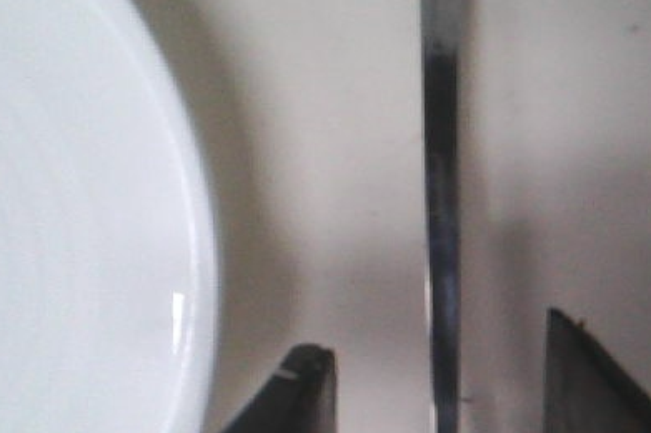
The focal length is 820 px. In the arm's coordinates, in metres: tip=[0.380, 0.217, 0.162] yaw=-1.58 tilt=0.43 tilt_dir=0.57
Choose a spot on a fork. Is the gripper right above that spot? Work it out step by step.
Fork: pixel (438, 215)
Where the gripper would land: (501, 342)
Gap right in the picture ~ -0.011 m
Gap up in the picture ~ 0.024 m
Picture right, in the arm's axes = (cos(yaw), sin(yaw)) = (cos(-1.58), sin(-1.58)) = (-0.009, -1.000)
Picture up, in the arm's axes = (-sin(yaw), cos(yaw)) = (1.000, -0.009)
Move = gap right * picture right + gap up * picture up = -0.011 * (-0.009, -1.000) + 0.024 * (1.000, -0.009) = (0.024, 0.011) m
New position = tip + move = (0.380, 0.217) + (0.024, 0.011) = (0.404, 0.228) m
Length of the move = sqrt(0.024**2 + 0.011**2) = 0.026 m
Lined up (within 0.02 m)? 0.026 >= 0.02, so no
